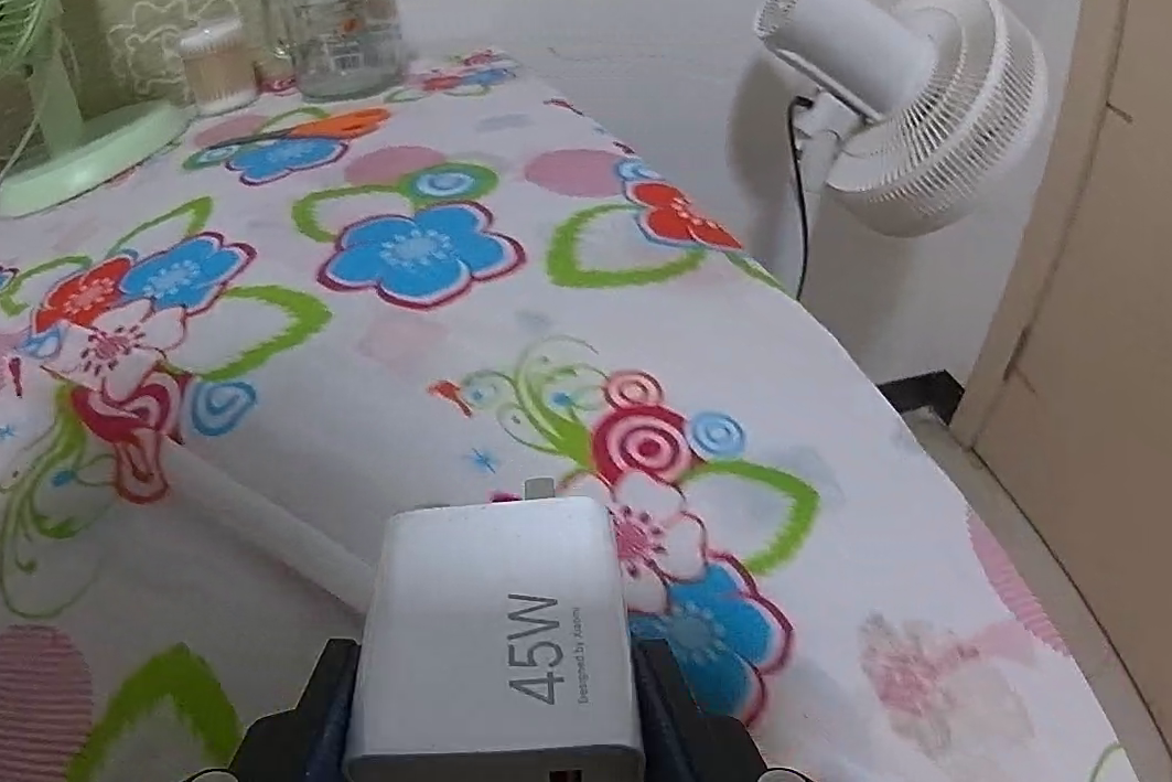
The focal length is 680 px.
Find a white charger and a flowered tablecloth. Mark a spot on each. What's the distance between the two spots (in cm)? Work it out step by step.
White charger: pixel (505, 656), depth ≈ 10.2 cm
Flowered tablecloth: pixel (447, 346), depth ≈ 21.3 cm
Offset in the image plane ≈ 7.2 cm
Depth offset = 21.3 − 10.2 = 11.1 cm
Straight-line distance = √(offset in the image plane² + depth offset²) = √(7.2² + 11.1²) = 13.2 cm
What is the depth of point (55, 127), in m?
0.386
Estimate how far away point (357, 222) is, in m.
0.280
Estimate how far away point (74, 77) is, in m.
0.444
